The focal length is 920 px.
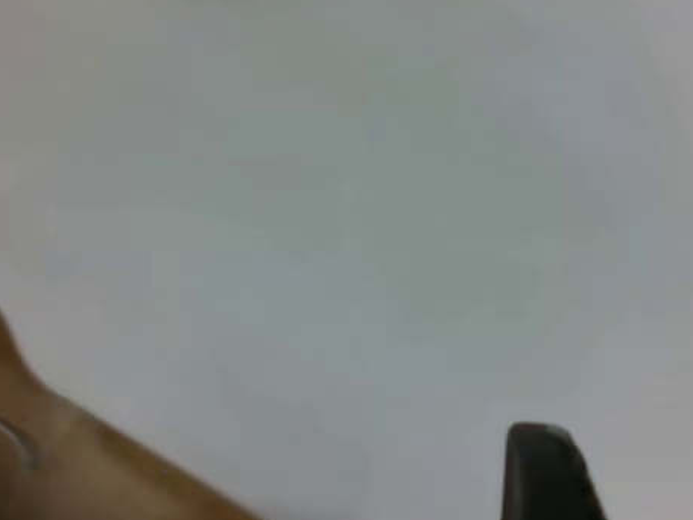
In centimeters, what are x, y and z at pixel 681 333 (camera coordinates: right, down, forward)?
(20.9, 4.6, 58.6)

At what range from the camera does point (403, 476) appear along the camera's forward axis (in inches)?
21.08

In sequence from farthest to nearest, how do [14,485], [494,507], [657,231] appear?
[657,231] → [494,507] → [14,485]

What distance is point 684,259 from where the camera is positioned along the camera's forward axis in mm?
597

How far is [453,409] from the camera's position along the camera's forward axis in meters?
0.549

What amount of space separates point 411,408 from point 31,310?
0.731 feet

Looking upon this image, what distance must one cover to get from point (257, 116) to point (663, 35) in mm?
282

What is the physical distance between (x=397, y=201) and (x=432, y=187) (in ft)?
0.081

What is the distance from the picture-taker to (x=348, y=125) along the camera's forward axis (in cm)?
57.1

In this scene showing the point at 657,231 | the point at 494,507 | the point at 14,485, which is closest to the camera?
the point at 14,485

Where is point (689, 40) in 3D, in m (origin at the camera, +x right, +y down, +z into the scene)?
(0.231, -0.149, 0.630)

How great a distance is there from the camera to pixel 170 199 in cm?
54.0

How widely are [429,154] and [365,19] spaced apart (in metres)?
0.097

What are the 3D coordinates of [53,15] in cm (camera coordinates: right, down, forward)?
(-17.4, -14.6, 54.7)

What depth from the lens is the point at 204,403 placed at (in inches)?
20.55

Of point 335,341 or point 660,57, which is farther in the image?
point 660,57

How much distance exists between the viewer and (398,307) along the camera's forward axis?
555mm

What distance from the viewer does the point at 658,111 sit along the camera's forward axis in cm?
61.4

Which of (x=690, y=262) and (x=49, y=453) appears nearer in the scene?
(x=49, y=453)

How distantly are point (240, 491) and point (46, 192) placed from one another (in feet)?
0.664

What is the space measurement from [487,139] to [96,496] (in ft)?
1.032

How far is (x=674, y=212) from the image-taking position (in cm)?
60.2

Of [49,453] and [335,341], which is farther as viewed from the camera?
[335,341]
